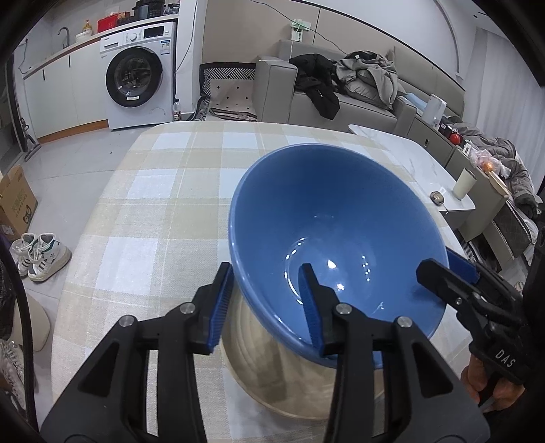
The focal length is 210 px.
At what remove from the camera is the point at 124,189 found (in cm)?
37.6

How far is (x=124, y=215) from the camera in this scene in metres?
0.333

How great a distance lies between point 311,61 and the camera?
1.667 meters

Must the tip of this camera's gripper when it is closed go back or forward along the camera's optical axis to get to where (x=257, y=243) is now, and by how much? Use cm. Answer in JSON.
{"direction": "forward", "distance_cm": 3.6}

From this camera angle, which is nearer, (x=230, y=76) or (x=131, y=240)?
(x=131, y=240)

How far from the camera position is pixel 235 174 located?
1.482ft

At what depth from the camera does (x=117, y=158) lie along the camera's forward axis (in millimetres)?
1483

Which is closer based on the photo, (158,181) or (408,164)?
(158,181)

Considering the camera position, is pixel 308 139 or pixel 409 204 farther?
pixel 308 139

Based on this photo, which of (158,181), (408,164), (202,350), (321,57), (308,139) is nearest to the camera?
(202,350)

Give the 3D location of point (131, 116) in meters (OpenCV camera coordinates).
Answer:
(-1.346, -1.040, 1.687)

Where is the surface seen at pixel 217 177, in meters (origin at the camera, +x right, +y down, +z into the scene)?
(-0.095, -0.087, 0.442)

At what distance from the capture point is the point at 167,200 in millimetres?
377

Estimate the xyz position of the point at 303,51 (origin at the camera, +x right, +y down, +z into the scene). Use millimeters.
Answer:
(460, -1822, 1749)

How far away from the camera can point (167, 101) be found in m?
1.686

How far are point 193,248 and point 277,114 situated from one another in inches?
75.97

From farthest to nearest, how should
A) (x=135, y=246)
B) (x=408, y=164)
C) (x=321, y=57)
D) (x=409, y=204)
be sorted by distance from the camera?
(x=321, y=57) > (x=408, y=164) > (x=135, y=246) > (x=409, y=204)

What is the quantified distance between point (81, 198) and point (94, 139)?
111.6 centimetres

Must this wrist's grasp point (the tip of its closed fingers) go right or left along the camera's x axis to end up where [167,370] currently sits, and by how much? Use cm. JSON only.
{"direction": "left", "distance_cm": 2.9}

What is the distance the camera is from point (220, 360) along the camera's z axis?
19.2cm

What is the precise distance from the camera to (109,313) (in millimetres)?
202

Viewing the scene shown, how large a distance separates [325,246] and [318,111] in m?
2.034

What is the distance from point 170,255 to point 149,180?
21.1 cm

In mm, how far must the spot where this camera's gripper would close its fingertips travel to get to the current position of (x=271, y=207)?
73

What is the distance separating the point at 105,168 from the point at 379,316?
1932 millimetres

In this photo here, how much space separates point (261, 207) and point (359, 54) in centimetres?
267.8

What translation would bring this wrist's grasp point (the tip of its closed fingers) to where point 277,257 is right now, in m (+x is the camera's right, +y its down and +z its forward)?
(0.014, 0.001, 0.058)
